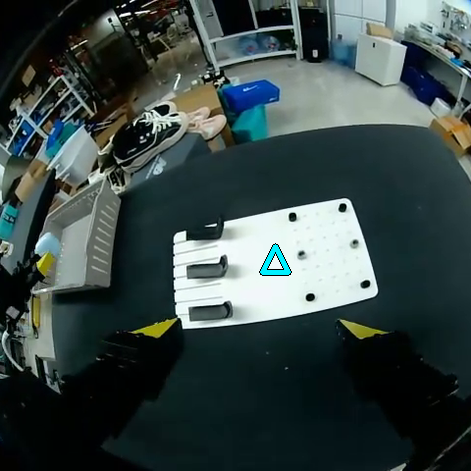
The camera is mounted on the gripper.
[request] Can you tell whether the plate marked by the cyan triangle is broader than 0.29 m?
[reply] No
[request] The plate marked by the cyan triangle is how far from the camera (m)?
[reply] Approx. 0.293 m
